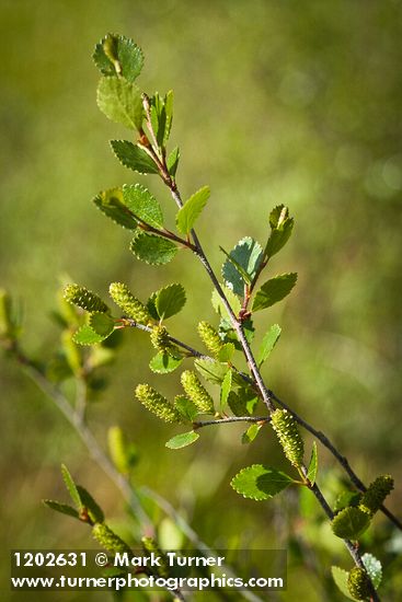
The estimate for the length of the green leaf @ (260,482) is 17mm.
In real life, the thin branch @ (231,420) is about 21mm long.
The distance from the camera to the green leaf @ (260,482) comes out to 261mm.
